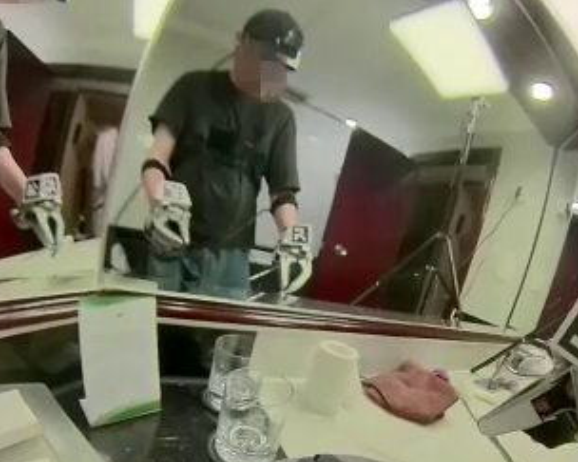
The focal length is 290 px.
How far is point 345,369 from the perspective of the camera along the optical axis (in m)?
0.39

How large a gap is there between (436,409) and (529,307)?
1.30 metres

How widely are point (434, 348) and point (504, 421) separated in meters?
0.45

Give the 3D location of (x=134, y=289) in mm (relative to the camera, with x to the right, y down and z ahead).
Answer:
(-213, 72, 365)

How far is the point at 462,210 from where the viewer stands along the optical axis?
1.78 metres

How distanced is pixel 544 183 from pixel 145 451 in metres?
2.02

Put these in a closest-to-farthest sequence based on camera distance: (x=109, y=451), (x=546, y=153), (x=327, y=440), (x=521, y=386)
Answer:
1. (x=109, y=451)
2. (x=327, y=440)
3. (x=521, y=386)
4. (x=546, y=153)

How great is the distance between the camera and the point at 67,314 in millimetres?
292

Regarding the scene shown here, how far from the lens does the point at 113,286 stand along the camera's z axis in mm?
351

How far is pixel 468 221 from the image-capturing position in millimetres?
1711

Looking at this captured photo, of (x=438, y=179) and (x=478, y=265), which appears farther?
(x=438, y=179)

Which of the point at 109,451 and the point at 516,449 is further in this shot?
the point at 516,449

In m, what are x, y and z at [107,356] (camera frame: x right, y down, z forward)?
(-0.211, 0.131, 0.276)

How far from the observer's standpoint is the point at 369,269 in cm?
215.5

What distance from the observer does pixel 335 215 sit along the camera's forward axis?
2004 mm

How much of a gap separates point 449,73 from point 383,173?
1.16m

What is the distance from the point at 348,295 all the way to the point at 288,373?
1.71 metres

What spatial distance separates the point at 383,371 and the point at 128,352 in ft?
1.69

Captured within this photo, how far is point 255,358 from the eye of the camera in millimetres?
438

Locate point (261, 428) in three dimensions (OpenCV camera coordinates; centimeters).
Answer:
(-3.2, 20.0, 24.6)

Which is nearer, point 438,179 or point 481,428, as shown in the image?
point 481,428

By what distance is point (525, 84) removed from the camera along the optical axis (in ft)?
3.41

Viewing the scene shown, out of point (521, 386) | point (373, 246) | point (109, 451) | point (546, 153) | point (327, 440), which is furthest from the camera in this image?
point (373, 246)
